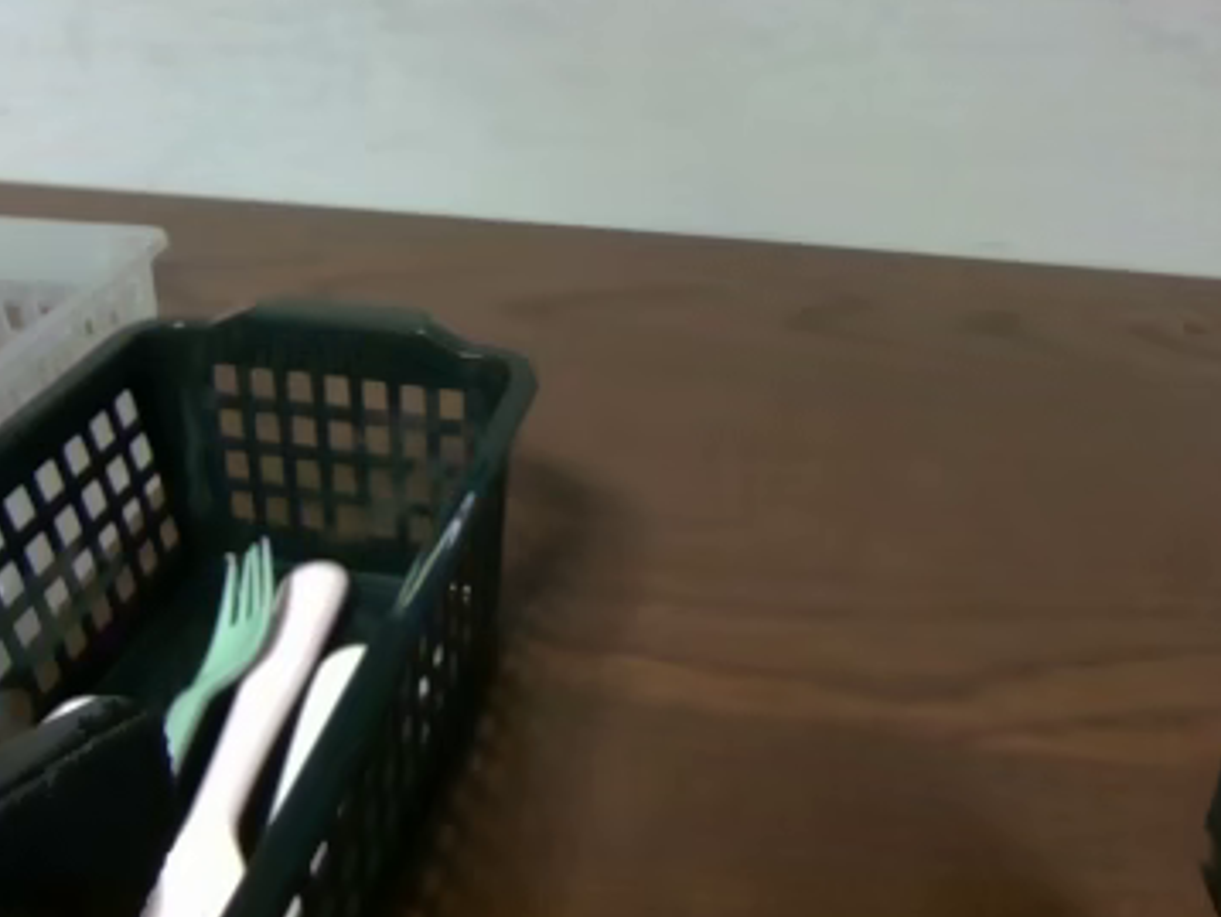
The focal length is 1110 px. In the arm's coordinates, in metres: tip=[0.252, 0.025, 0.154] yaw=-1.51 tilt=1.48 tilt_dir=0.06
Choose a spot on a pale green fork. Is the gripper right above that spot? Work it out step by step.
Pale green fork: at (223, 639)
Spot straight below the gripper: below the image
Offset right in the image: about -0.141 m
Offset up in the image: about 0.186 m
Image right, in the arm's axes = (cos(yaw), sin(yaw)) = (cos(-1.51), sin(-1.51)) = (0.061, -0.998)
Image up, in the arm's axes = (-sin(yaw), cos(yaw)) = (0.998, 0.061)
Move = offset right * image right + offset up * image up = -0.141 * (0.061, -0.998) + 0.186 * (0.998, 0.061) = (0.177, 0.152) m
New position = tip + move = (0.252, 0.025) + (0.177, 0.152) = (0.429, 0.177) m
Length of the move = sqrt(0.177^2 + 0.152^2) = 0.233 m
Lined up (within 0.02 m)? 0.233 >= 0.02, so no
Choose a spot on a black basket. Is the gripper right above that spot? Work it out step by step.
Black basket: at (339, 403)
Spot straight below the gripper: below the image
Offset right in the image: about -0.114 m
Offset up in the image: about 0.246 m
Image right, in the arm's axes = (cos(yaw), sin(yaw)) = (cos(-1.51), sin(-1.51)) = (0.061, -0.998)
Image up, in the arm's axes = (-sin(yaw), cos(yaw)) = (0.998, 0.061)
Move = offset right * image right + offset up * image up = -0.114 * (0.061, -0.998) + 0.246 * (0.998, 0.061) = (0.239, 0.129) m
New position = tip + move = (0.252, 0.025) + (0.239, 0.129) = (0.491, 0.154) m
Length of the move = sqrt(0.239^2 + 0.129^2) = 0.272 m
Lined up (within 0.02 m)? 0.272 >= 0.02, so no
